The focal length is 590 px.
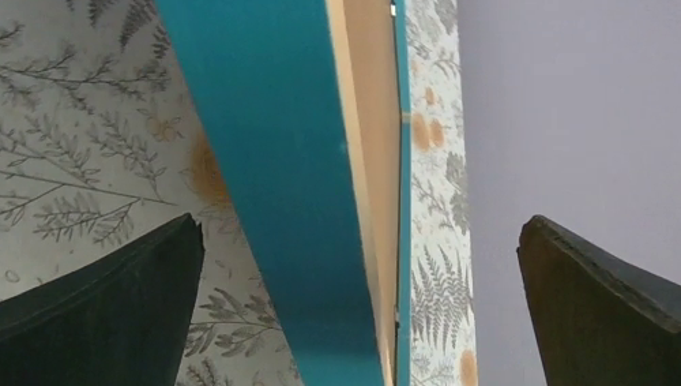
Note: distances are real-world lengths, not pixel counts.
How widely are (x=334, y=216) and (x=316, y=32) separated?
0.032 m

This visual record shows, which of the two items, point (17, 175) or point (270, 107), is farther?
point (17, 175)

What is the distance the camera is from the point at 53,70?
0.264 meters

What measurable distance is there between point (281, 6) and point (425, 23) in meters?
0.576

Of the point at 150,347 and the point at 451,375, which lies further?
the point at 451,375

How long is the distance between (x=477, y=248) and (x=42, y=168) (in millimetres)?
544

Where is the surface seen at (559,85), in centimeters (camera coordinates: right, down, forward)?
(26.3, -12.9, 69.1)

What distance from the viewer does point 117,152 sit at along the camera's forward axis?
0.286 metres

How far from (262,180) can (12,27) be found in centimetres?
21.3

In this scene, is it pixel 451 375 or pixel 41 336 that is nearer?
pixel 41 336

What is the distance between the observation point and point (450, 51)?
0.673 m

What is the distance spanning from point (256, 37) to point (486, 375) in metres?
0.660

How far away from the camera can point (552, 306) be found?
12.5 centimetres

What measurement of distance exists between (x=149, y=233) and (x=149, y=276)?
0.017 meters

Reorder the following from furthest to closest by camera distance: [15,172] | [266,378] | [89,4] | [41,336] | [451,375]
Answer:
[451,375], [266,378], [89,4], [15,172], [41,336]

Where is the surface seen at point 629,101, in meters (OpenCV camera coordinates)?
(0.325, -0.102, 0.642)

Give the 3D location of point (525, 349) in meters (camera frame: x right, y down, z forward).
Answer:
(0.205, 0.173, 0.656)

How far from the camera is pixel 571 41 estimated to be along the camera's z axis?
692 mm

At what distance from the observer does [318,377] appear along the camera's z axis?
14.3cm

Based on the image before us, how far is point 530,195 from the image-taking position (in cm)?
68.5

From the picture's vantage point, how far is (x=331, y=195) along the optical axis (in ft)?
0.309

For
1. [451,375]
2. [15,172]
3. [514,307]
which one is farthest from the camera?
[514,307]

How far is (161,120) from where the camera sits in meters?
0.310
